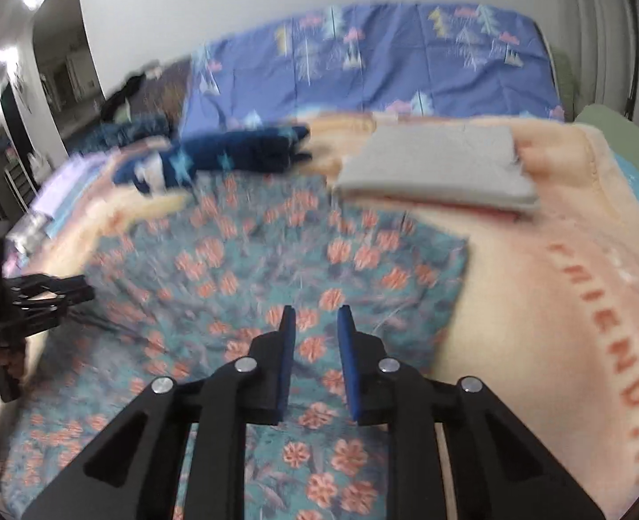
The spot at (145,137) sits 36.9 inches from the camera.
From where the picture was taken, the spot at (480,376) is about 5.4 inches away.
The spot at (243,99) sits 35.5 inches from the camera.
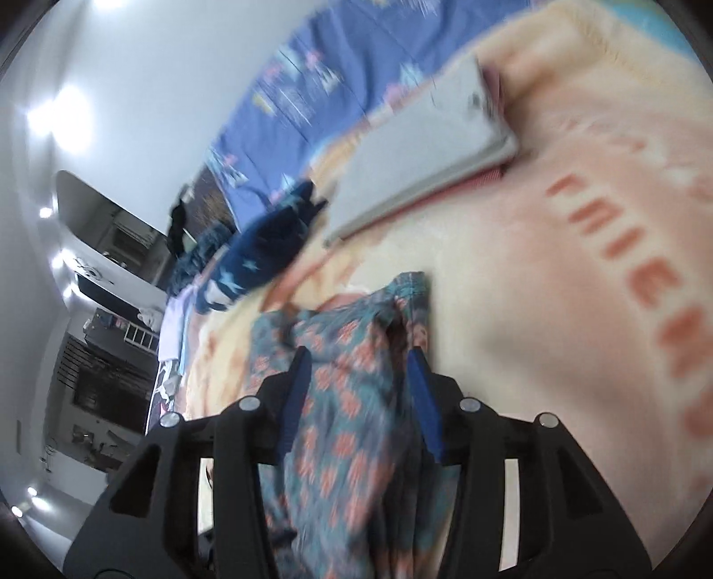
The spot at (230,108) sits 37.7 inches from the camera.
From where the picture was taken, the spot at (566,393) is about 3.4 inches away.
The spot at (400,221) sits 9.3 inches from the camera.
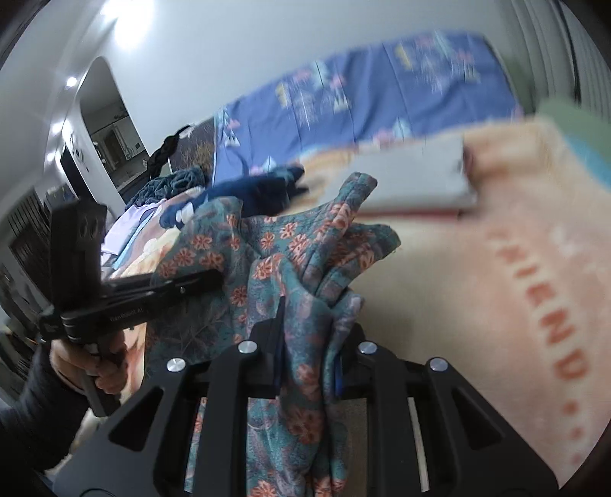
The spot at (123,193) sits 102.8 inches from the camera.
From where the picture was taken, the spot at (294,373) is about 3.2 inches away.
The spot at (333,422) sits 3.2 inches from the camera.
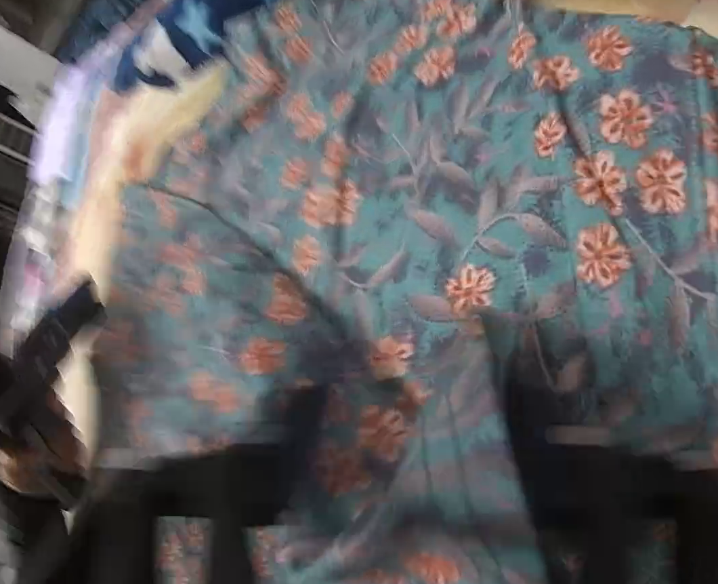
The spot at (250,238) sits 8.2 inches from the camera.
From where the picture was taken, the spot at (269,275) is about 7.7 inches away.
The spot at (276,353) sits 7.2 inches from the camera.
